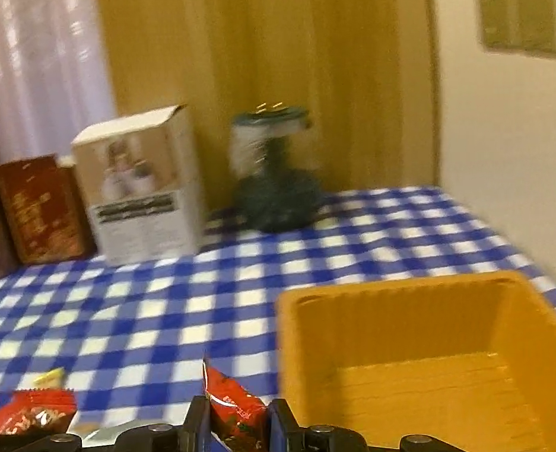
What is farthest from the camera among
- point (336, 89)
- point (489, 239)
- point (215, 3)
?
point (336, 89)

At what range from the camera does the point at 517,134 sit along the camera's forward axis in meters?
0.491

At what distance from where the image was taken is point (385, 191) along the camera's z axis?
0.725 m

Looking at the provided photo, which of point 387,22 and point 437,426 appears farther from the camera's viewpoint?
point 387,22

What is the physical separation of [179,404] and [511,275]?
300 millimetres

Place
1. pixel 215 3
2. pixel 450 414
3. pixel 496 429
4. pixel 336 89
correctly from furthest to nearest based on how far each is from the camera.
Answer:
pixel 336 89
pixel 215 3
pixel 450 414
pixel 496 429

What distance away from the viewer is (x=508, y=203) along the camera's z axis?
1.747ft

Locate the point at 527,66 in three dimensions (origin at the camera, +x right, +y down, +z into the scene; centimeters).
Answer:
(29.2, -19.7, 43.8)

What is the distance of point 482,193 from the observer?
59.9 cm

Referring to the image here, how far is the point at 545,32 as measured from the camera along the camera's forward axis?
38.4cm

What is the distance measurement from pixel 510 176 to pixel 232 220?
1.331 ft

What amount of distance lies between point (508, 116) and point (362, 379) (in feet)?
1.275

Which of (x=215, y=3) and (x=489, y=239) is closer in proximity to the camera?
(x=489, y=239)

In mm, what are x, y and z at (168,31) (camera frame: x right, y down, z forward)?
(-154, -295, 603)

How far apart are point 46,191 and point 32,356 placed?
25.6cm

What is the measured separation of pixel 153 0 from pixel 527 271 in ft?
2.014

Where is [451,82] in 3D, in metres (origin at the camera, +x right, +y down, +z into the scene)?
(0.271, -0.233, 0.636)

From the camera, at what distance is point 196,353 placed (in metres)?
0.391

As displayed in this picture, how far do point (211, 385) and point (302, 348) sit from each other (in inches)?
7.34

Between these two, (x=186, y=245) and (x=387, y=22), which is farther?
(x=387, y=22)

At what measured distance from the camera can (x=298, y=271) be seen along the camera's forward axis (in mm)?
516

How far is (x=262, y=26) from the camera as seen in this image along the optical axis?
619 mm

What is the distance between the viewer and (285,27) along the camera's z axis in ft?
2.047
